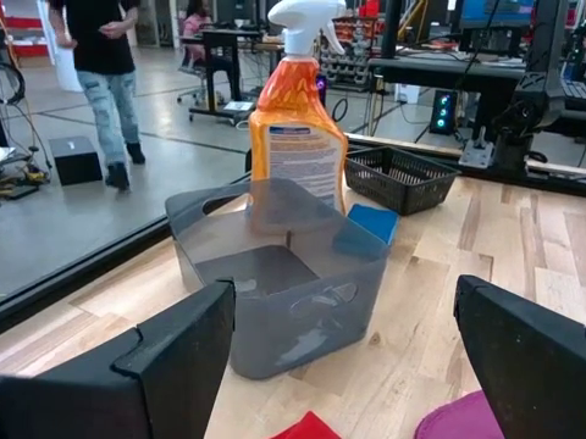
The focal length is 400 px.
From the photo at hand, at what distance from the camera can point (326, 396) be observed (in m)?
0.282

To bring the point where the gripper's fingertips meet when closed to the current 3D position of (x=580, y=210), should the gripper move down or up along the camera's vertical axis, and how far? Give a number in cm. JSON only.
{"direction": "up", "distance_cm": 3.4}

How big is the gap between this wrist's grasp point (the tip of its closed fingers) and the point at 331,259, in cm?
27.7

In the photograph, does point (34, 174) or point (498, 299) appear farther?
point (34, 174)

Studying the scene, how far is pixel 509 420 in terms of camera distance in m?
0.081

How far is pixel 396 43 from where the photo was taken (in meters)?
1.265

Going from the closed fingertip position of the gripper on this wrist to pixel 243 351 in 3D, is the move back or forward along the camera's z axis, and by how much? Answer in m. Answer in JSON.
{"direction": "forward", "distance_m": 0.173}

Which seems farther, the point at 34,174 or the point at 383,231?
the point at 34,174

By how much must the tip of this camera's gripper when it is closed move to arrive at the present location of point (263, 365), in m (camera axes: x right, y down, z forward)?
(-0.037, 0.086, 0.179)

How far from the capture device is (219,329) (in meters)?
0.092

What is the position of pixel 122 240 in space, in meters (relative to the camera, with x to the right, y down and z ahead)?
(-0.186, 0.024, 0.442)

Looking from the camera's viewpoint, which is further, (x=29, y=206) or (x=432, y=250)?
(x=29, y=206)

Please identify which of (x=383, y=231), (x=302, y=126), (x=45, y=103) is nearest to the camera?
(x=302, y=126)

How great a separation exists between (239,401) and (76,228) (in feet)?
7.980

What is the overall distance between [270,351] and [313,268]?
148 mm

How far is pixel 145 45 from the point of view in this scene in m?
6.547

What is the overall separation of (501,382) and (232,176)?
122.62 inches

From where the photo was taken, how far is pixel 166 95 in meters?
5.397

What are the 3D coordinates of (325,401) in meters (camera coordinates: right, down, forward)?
(0.023, 0.130, 0.278)

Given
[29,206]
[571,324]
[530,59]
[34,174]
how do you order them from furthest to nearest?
[34,174] → [29,206] → [530,59] → [571,324]

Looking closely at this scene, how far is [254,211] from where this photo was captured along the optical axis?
17.65 inches

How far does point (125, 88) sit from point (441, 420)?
9.796 ft

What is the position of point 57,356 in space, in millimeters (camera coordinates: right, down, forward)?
(-184, 108, 316)

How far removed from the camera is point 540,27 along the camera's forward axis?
1.914 feet

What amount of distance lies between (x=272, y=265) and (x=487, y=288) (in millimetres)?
349

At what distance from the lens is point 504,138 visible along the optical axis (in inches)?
26.04

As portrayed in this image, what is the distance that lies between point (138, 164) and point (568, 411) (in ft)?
11.715
